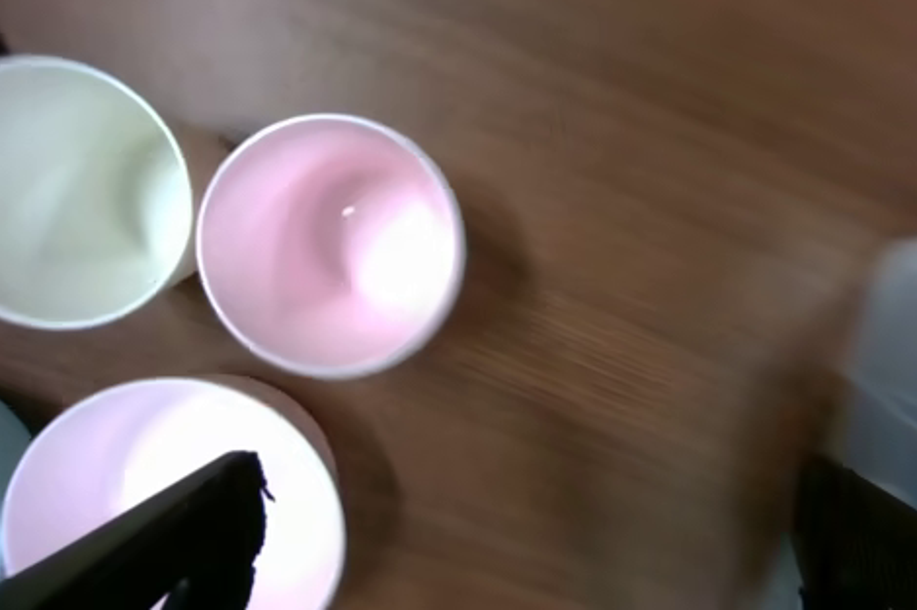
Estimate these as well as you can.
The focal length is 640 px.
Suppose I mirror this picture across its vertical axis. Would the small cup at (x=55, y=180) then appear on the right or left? Right.
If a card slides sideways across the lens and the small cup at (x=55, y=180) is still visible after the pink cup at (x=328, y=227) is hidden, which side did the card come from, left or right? Right.
